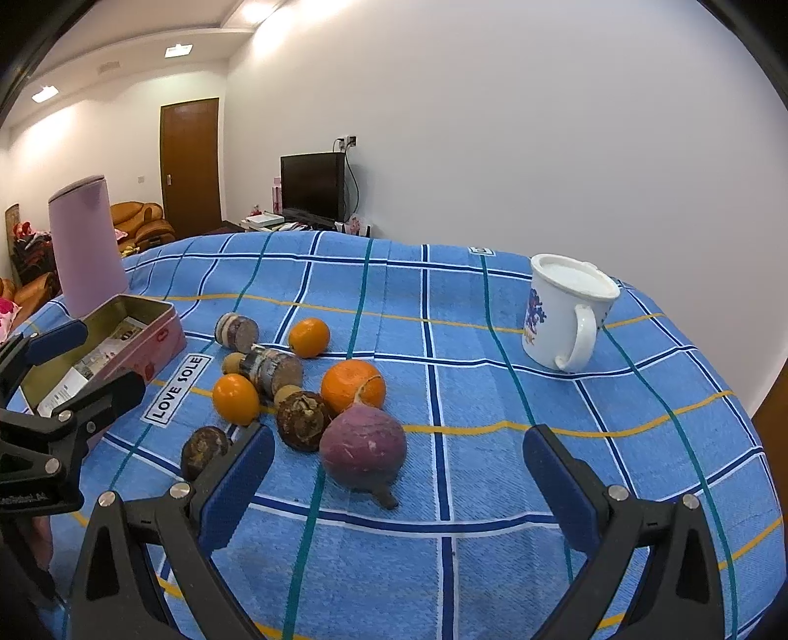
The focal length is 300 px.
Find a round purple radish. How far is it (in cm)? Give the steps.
Pixel: (365, 445)
Opposite edges: (326, 429), (400, 468)
Size in pixels = sqrt((400 - 326)^2 + (468 - 429)^2) = 84 px
Actual size ≈ 4.5 cm
Distance from the camera = focal length * actual size / size in pixels = 300 * 4.5 / 84 = 16.1 cm
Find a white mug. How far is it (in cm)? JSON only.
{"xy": [570, 301], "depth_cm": 23.6}
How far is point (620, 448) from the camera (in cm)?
19.2
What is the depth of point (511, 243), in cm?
119.6
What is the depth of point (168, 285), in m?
0.368
